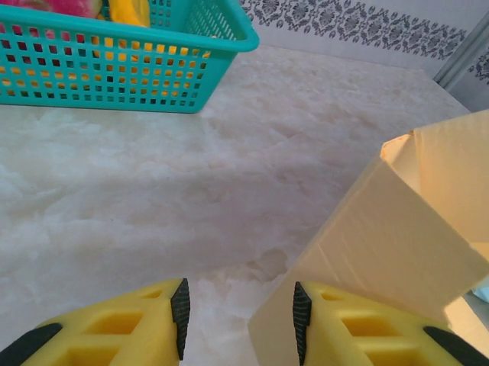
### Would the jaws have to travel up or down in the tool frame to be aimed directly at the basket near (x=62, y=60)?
Up.

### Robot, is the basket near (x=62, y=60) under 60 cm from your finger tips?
Yes.

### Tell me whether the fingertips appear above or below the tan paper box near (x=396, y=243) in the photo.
Below.

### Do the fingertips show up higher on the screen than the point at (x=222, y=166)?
No.

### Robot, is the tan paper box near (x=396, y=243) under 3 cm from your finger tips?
No.

